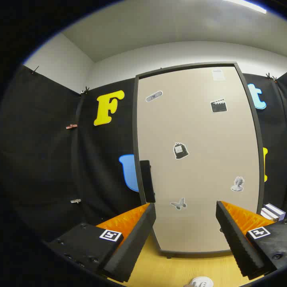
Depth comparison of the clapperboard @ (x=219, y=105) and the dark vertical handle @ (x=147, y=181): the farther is the dark vertical handle.
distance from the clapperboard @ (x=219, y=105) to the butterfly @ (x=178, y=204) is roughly 37.1 centimeters
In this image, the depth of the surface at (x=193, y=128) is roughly 35.4 centimeters.
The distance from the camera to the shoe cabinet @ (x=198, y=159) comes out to 33.9 centimeters.
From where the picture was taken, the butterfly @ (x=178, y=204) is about 35.1 centimeters away.
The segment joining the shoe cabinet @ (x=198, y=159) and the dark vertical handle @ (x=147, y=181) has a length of 17.3 centimeters.
